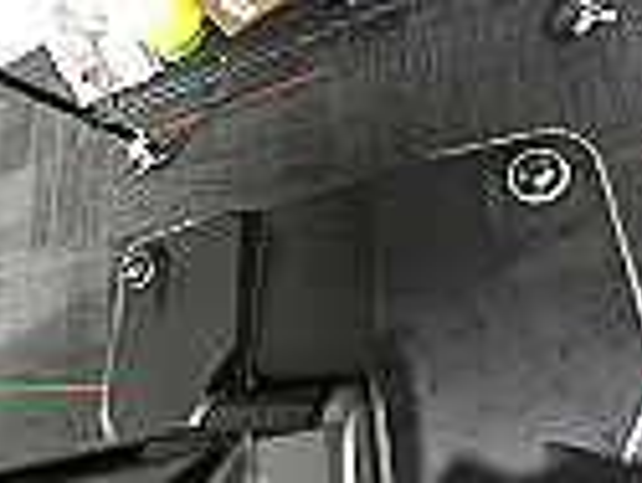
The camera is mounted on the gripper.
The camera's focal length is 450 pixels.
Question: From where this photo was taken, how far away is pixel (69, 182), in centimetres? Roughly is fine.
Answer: 126

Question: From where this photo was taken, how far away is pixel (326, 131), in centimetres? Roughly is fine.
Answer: 89

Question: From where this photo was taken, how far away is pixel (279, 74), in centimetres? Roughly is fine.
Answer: 97

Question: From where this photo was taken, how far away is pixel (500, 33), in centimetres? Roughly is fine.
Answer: 76

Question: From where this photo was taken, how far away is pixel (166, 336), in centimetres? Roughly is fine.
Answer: 61

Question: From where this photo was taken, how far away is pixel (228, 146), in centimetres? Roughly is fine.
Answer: 100

